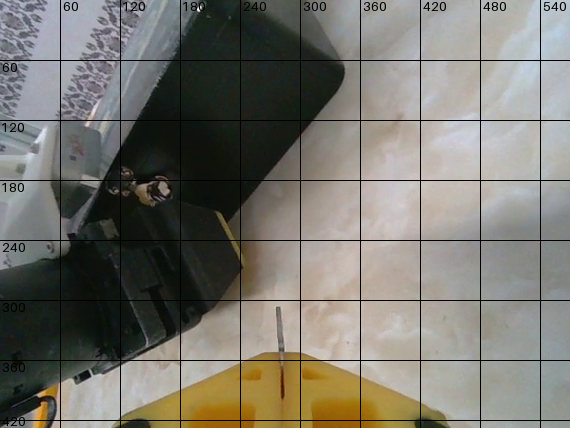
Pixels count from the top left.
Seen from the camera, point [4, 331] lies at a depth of 15 centimeters.
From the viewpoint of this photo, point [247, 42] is 20 centimeters away.
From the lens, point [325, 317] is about 18 centimeters away.
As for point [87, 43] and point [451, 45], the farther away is point [87, 43].
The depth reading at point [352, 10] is 24 centimeters.
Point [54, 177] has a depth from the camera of 20 centimeters.
